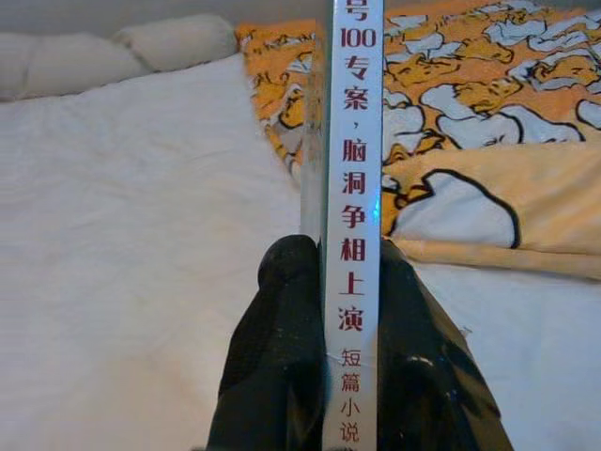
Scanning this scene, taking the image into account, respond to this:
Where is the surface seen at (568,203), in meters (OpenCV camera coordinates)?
(0.224, -0.022, 0.325)

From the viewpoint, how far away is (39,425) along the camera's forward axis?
0.930 feet

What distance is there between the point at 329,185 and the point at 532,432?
10.27 inches

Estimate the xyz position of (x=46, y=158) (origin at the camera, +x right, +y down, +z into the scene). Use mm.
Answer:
(-447, -122, 655)

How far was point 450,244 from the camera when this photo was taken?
1.141 ft

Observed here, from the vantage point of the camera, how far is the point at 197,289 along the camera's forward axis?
0.373 metres

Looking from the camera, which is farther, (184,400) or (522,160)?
(522,160)

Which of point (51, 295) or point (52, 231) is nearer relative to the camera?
point (51, 295)

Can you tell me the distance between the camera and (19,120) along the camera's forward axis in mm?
818

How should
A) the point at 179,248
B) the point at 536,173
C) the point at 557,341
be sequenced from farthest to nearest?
the point at 179,248
the point at 536,173
the point at 557,341

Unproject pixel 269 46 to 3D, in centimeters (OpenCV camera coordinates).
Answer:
(-9.3, -47.5, 99.1)

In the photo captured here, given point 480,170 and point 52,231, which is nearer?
point 480,170

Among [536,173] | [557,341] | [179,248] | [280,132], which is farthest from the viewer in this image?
[280,132]

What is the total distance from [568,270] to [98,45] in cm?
109.2

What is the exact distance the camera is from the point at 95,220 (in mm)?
489

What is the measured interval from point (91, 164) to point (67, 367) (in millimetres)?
400

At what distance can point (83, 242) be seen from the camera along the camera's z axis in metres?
0.455

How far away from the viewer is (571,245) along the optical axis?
12.32 inches

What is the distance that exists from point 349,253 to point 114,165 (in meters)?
0.631

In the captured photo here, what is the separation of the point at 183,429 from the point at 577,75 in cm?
75.4

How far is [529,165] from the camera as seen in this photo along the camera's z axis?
0.357 metres

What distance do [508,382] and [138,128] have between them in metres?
0.703

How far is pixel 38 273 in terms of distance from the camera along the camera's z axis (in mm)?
418
